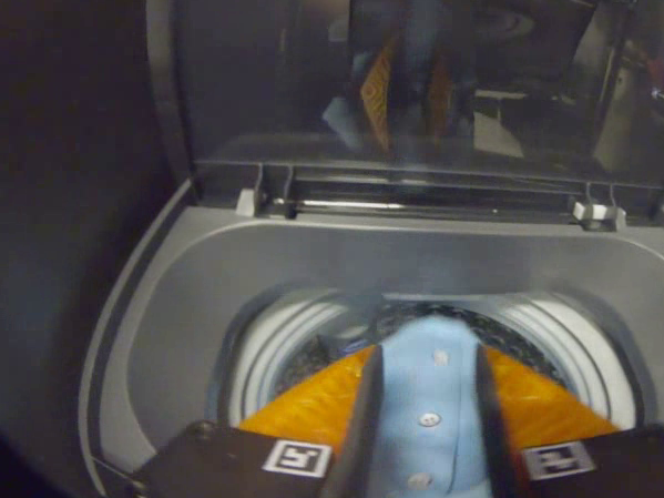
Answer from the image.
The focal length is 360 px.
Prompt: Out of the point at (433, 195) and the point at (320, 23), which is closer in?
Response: point at (320, 23)

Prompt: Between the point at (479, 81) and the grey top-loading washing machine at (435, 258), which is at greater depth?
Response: grey top-loading washing machine at (435, 258)

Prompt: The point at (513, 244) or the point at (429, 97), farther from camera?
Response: point at (513, 244)

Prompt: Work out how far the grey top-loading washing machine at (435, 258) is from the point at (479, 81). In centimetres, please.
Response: 13.6

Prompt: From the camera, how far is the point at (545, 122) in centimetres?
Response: 17.7

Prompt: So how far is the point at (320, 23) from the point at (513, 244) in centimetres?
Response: 20.1

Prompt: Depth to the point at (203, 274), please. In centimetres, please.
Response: 23.5

